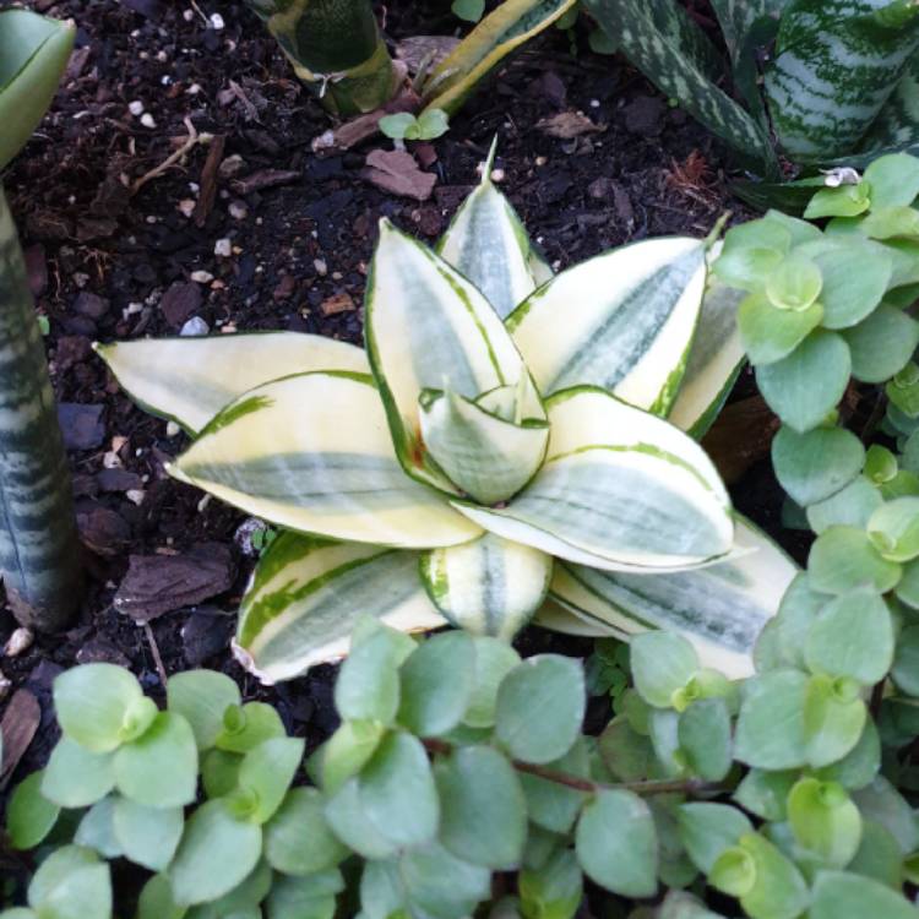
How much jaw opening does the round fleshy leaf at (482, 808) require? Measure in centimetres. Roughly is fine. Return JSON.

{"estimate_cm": 2}

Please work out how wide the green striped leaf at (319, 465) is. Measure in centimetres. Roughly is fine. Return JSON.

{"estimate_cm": 5}

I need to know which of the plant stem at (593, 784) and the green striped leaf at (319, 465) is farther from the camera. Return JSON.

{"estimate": "green striped leaf"}

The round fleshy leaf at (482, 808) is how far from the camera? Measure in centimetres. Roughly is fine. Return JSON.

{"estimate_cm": 39}

